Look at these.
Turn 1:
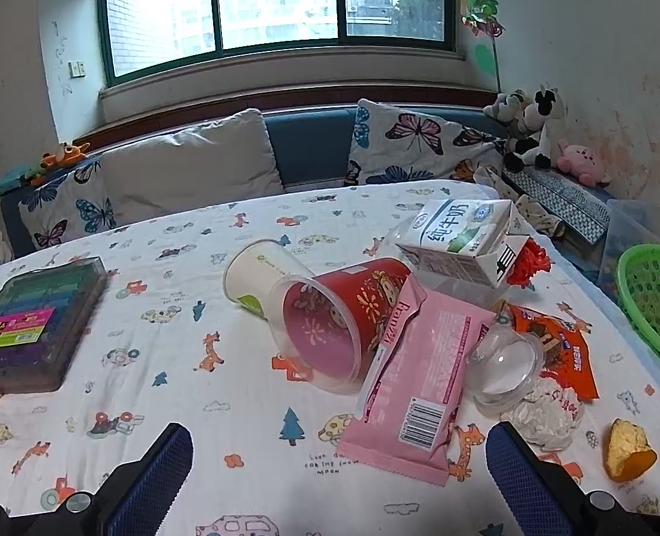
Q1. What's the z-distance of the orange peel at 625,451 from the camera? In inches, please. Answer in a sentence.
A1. In this image, the depth of the orange peel at 625,451 is roughly 6.8 inches.

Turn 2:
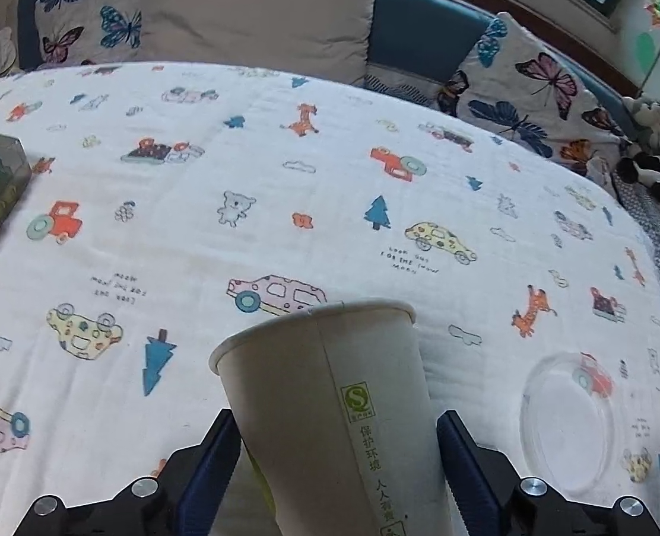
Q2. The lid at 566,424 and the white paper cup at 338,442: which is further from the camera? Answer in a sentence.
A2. Given the lid at 566,424 and the white paper cup at 338,442, the farther one from the lens is the lid.

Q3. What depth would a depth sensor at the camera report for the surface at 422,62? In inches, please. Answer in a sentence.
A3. Relative to the camera, the surface at 422,62 sits at a depth of 35.3 inches.

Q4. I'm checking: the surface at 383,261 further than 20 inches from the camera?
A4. no

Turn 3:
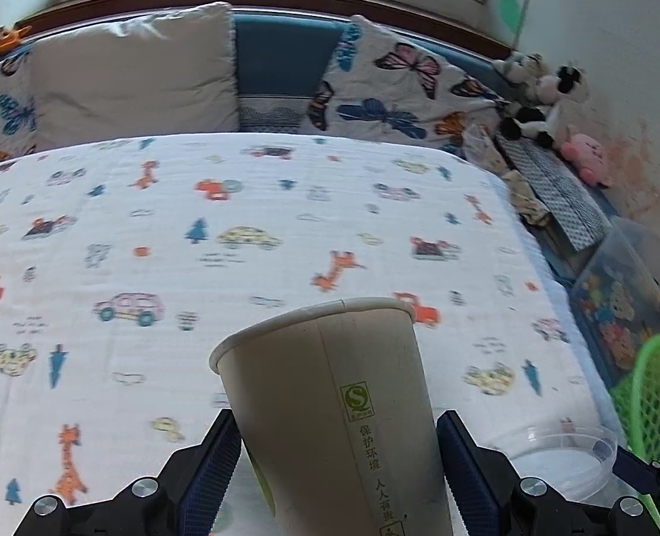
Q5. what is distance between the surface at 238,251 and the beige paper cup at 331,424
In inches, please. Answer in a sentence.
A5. As the crow flies, the surface at 238,251 to the beige paper cup at 331,424 is 9.0 inches.

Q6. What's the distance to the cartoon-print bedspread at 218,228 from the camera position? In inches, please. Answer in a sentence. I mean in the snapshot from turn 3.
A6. The distance between the lens and the cartoon-print bedspread at 218,228 is 12.1 inches.

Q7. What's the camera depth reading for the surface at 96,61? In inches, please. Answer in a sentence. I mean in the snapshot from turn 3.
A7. In camera coordinates, the surface at 96,61 has a depth of 27.8 inches.

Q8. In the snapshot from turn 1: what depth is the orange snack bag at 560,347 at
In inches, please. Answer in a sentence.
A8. The orange snack bag at 560,347 lies at roughly 10.3 inches from the camera.

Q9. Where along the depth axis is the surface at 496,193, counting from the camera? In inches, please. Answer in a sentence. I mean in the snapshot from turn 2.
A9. The surface at 496,193 appears at a camera distance of 11.4 inches.

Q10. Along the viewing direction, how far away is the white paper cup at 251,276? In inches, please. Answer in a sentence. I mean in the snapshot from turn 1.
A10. The white paper cup at 251,276 sits 12.9 inches from the camera.

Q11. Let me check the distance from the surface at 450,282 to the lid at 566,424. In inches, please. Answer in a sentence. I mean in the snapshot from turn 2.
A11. A string stretched from the surface at 450,282 to the lid at 566,424 would measure 4.7 inches.

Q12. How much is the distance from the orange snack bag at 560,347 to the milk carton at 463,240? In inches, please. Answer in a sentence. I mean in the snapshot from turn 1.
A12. The distance of the orange snack bag at 560,347 from the milk carton at 463,240 is about 5.0 inches.

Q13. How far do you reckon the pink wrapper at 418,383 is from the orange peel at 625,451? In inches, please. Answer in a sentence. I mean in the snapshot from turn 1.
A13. The direct distance between the pink wrapper at 418,383 and the orange peel at 625,451 works out to 6.8 inches.

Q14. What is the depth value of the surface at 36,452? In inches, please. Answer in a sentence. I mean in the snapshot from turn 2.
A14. The surface at 36,452 appears at a camera distance of 4.4 inches.

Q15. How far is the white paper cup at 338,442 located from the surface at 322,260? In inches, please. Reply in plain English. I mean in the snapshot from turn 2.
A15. Straight-line distance, the white paper cup at 338,442 to the surface at 322,260: 5.1 inches.

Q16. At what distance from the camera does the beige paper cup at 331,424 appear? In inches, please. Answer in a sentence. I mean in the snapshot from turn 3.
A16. Judging by eye, the beige paper cup at 331,424 is 3.3 inches from the camera.

